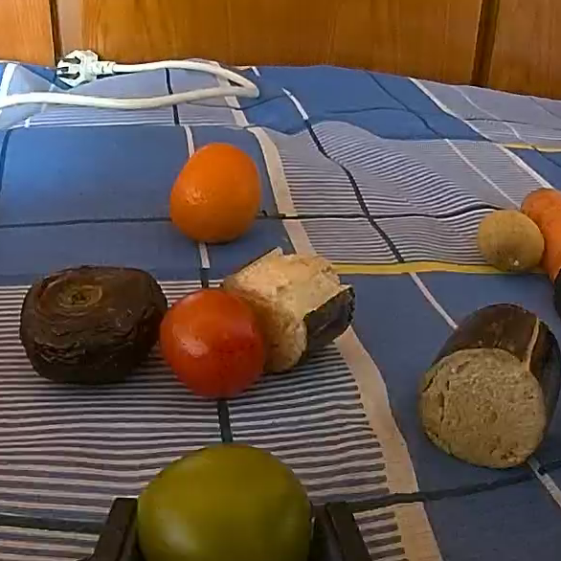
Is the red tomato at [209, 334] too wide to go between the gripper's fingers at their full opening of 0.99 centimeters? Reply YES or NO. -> YES.
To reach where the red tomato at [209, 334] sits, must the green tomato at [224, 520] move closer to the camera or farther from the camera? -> Farther.
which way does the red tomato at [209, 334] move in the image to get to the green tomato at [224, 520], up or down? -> Down.
